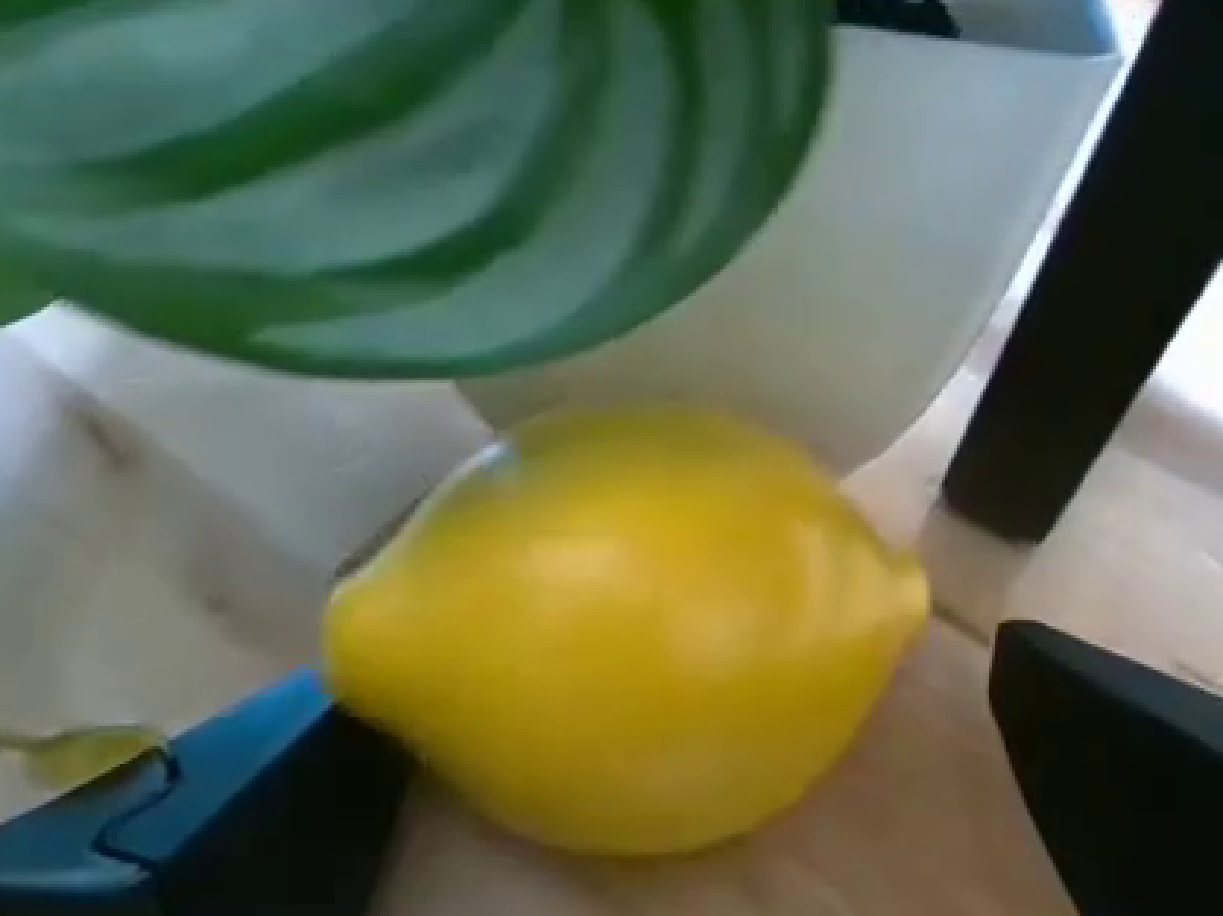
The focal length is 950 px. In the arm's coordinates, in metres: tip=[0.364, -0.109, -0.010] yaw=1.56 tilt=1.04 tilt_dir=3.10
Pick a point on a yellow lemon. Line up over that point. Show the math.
Yellow lemon: at (621, 618)
Spot straight below the gripper: (724, 654)
Error right in the picture ≈ -0.013 m
Error up in the picture ≈ -0.013 m (measured parallel to the ground, though from here the point appears above the landing spot)
Picture right, in the arm's axes = (cos(yaw), sin(yaw)) = (cos(1.56), sin(1.56)) = (0.011, 1.000)
Picture up, in the arm's axes = (-sin(yaw), cos(yaw)) = (-1.000, 0.011)
Move = error right × picture right + error up × picture up = -0.013 × (0.011, 1.000) + (-0.013) × (-1.000, 0.011) = (0.013, -0.013) m
Target = tip + move = (0.364, -0.109) + (0.013, -0.013) = (0.377, -0.122) m
Length of the move = √(0.013² + (-0.013)²) = 0.018 m
Lined up before moving (within 0.02 m)? 0.018 < 0.02, so yes
